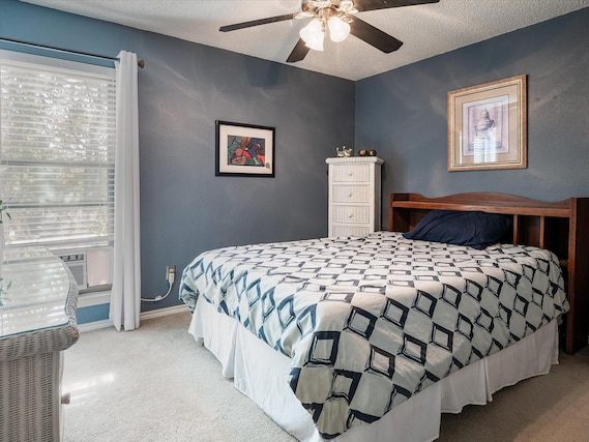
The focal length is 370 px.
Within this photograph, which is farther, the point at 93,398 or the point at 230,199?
the point at 230,199

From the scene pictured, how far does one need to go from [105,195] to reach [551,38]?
12.9ft

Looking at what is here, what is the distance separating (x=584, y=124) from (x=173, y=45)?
138 inches

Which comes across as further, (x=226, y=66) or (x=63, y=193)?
(x=226, y=66)

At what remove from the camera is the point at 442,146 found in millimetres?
3894

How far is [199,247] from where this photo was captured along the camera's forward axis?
3.61 metres

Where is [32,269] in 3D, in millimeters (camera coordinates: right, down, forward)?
(-1086, 202, 1489)

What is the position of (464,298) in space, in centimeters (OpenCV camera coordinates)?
(84, 39, 187)

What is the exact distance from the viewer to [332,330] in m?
1.43

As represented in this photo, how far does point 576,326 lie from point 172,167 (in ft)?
11.5

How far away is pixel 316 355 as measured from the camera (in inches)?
55.1

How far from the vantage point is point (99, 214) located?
121 inches

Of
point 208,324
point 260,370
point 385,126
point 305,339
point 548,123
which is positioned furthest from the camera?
point 385,126

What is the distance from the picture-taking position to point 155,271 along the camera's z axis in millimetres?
3368

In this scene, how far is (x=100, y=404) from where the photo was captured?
1.98m

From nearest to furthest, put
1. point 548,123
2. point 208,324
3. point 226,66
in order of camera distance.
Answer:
point 208,324, point 548,123, point 226,66

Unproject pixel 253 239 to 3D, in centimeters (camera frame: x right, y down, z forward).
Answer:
(-45, 20, 399)

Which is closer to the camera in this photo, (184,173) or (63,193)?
(63,193)

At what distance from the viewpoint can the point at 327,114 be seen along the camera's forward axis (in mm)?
4557

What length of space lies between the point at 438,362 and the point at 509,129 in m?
2.57

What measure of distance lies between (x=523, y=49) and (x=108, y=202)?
12.5 feet

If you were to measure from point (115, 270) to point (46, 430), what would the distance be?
2.24m

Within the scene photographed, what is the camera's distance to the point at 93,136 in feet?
9.81
